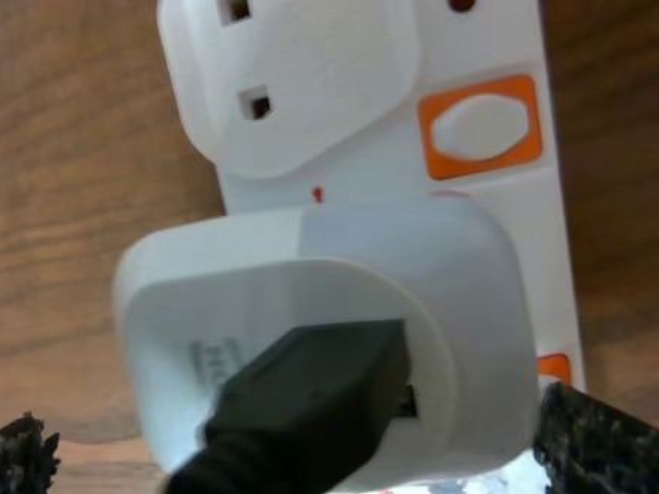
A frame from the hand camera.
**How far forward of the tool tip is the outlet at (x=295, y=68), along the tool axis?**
Close to 25 millimetres.

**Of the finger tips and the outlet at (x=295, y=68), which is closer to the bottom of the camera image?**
The finger tips are closer to the bottom edge than the outlet at (x=295, y=68).

